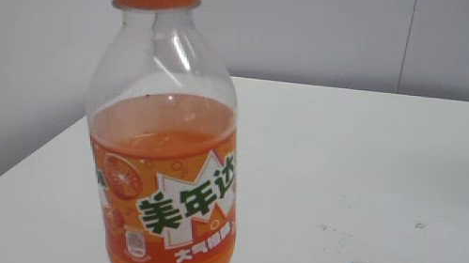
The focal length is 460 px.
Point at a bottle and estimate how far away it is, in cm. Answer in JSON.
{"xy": [163, 103], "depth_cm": 17.2}
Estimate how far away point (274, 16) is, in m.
0.67
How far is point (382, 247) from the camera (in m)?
0.37
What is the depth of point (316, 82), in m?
0.70
